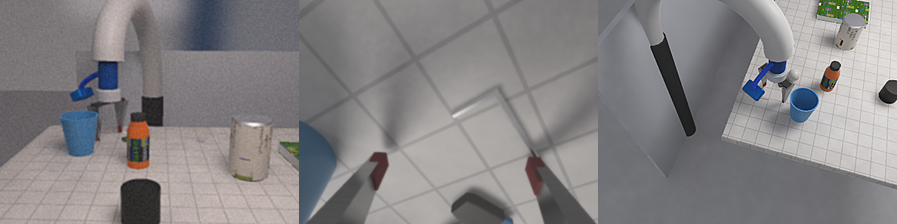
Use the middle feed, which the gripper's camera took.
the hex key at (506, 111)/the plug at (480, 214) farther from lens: the plug
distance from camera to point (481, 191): 13.8 cm
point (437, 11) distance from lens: 8.2 cm
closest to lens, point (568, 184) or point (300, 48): point (300, 48)
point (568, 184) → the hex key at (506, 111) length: 7.4 cm
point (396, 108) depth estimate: 10.9 cm
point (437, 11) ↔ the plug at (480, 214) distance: 12.8 cm
